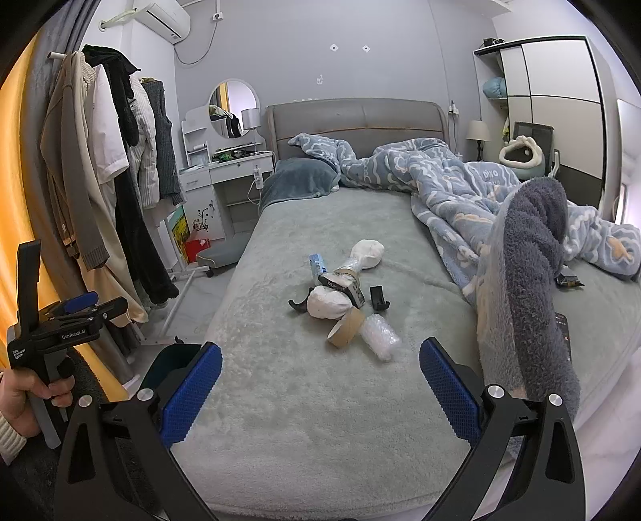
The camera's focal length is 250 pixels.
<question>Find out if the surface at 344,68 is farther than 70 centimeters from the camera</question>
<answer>Yes</answer>
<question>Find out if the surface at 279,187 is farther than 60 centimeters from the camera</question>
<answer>Yes</answer>
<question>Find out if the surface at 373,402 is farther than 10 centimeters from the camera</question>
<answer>Yes</answer>
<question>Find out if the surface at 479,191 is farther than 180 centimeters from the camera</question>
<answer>No</answer>
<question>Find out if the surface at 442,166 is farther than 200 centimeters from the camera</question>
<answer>No</answer>
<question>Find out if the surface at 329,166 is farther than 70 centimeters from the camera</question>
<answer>Yes</answer>
